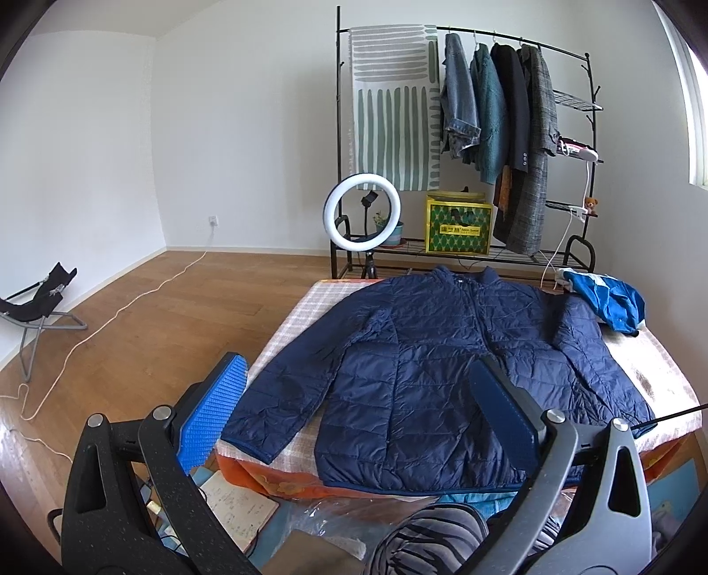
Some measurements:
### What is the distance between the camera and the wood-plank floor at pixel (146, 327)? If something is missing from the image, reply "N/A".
roughly 113.0 cm

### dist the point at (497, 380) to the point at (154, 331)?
roughly 150.0 cm

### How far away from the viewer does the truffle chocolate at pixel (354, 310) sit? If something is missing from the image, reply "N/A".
N/A

